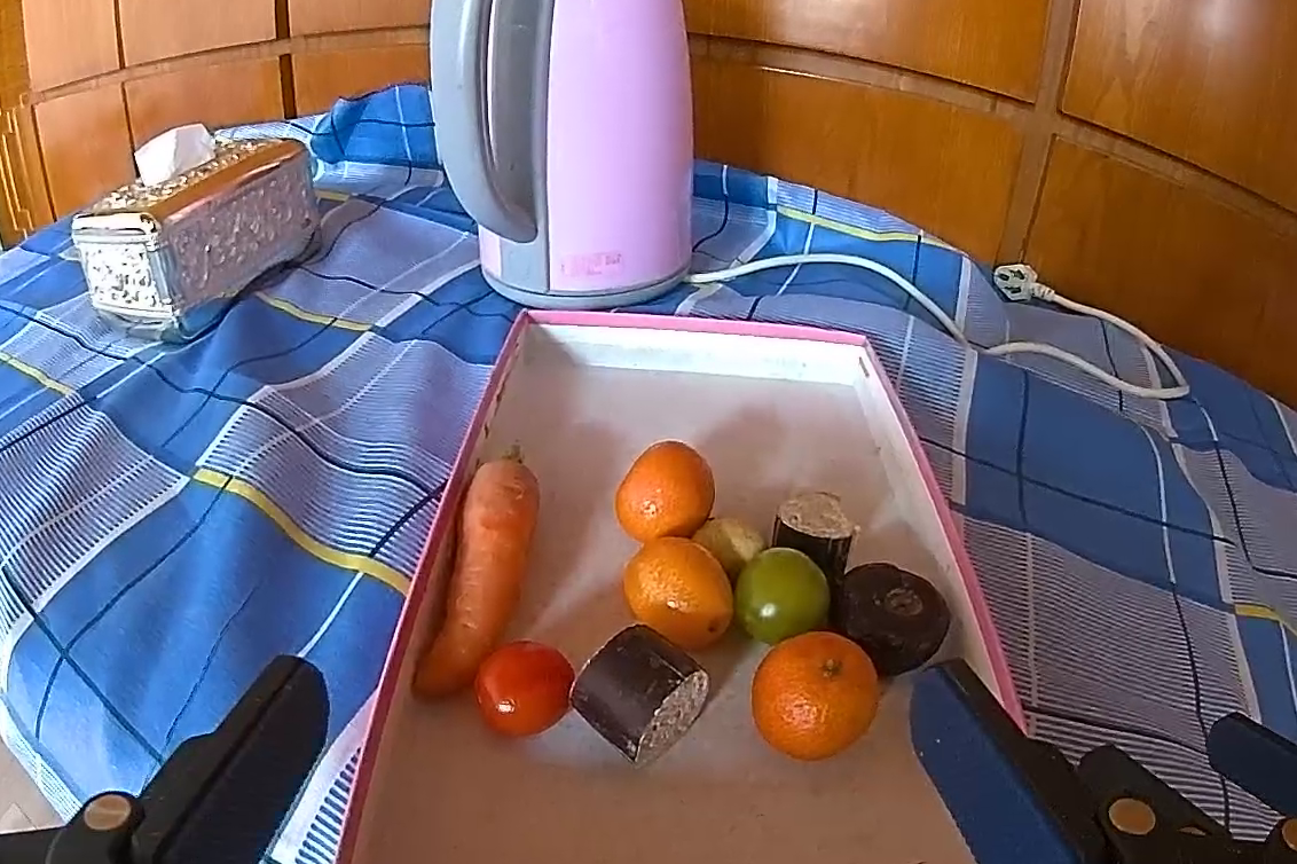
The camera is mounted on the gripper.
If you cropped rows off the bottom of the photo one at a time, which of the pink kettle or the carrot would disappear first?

the carrot

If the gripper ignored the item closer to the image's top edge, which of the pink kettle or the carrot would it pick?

the carrot

